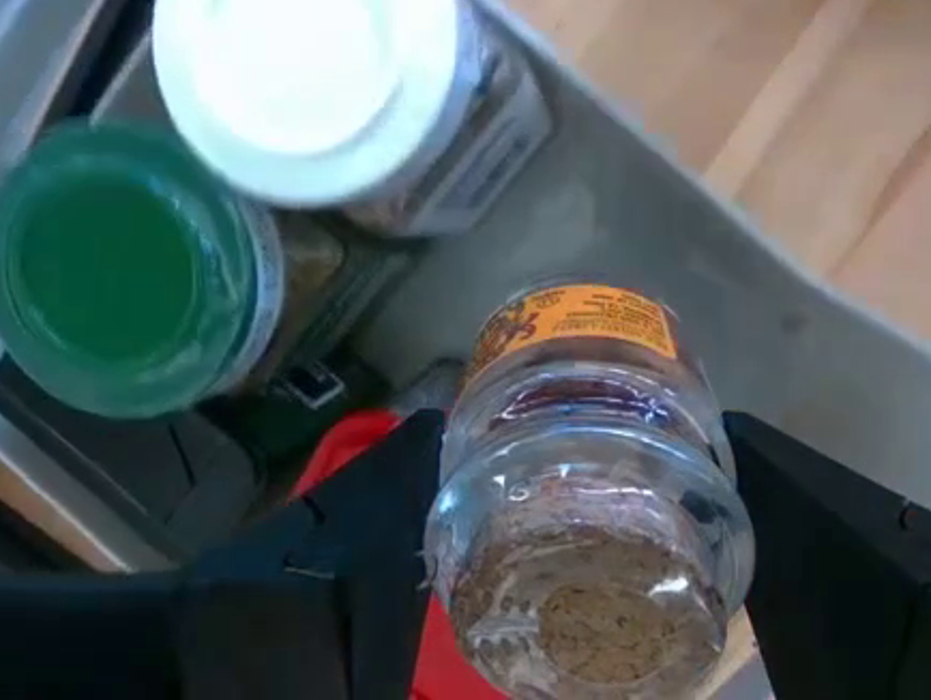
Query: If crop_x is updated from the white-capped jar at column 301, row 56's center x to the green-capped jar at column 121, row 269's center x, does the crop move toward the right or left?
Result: left
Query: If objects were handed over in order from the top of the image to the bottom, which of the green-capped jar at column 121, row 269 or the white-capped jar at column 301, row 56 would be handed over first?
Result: the white-capped jar
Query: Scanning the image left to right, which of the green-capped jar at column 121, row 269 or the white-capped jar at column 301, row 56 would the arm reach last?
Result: the white-capped jar
